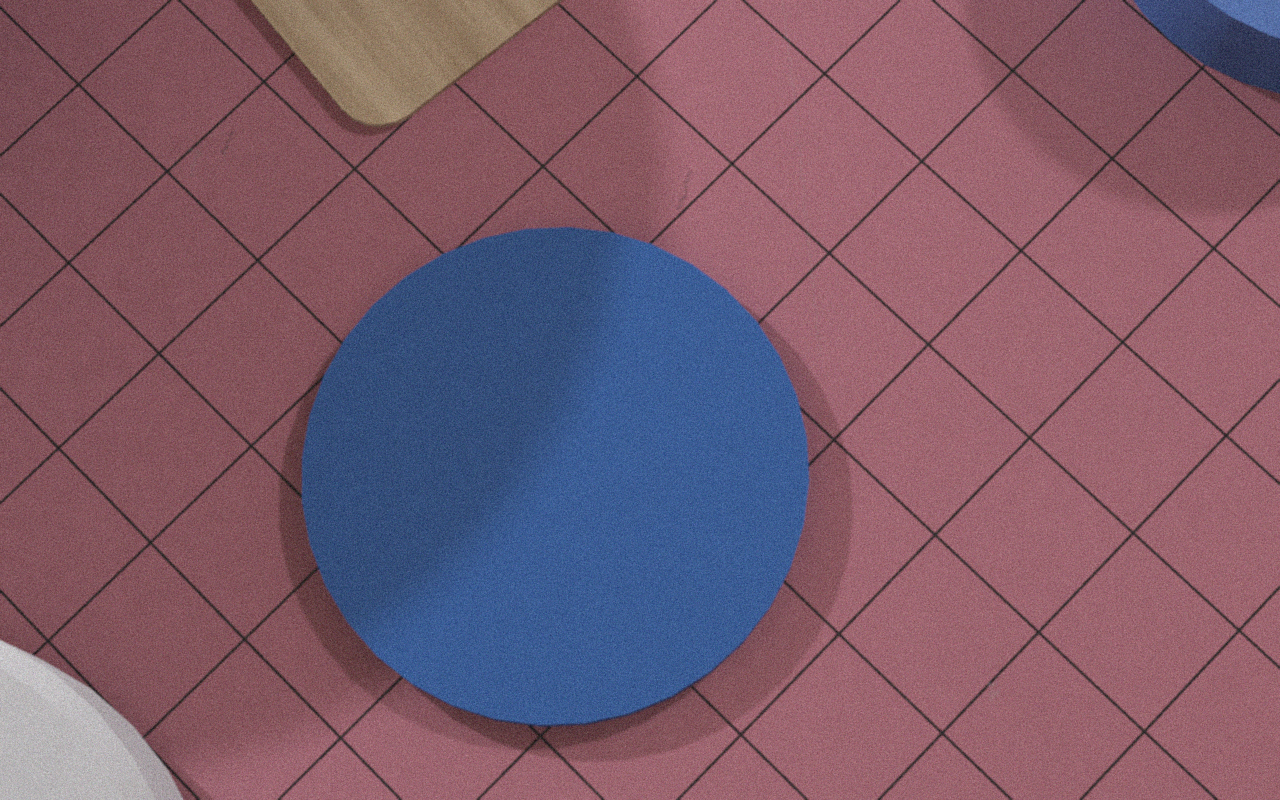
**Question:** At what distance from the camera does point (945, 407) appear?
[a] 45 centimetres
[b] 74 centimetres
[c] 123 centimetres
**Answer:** a

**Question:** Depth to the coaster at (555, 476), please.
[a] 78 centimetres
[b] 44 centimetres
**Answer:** b

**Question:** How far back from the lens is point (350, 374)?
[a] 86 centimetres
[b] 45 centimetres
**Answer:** b

